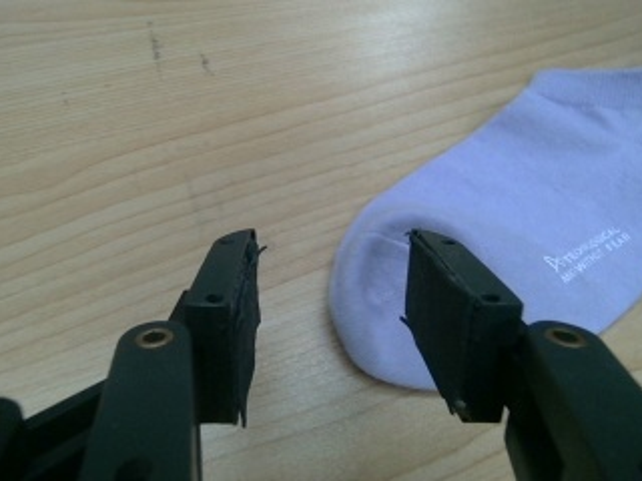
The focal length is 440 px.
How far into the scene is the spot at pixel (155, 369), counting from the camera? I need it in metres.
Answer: 0.060 m
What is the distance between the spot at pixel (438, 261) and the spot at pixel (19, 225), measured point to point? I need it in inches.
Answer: 5.8 in
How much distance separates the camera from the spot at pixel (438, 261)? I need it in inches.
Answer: 3.5 in
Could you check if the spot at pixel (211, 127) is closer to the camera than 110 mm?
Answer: no
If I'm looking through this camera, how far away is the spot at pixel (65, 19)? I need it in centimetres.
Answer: 20.7 cm
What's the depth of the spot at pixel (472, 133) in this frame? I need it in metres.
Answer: 0.182 m
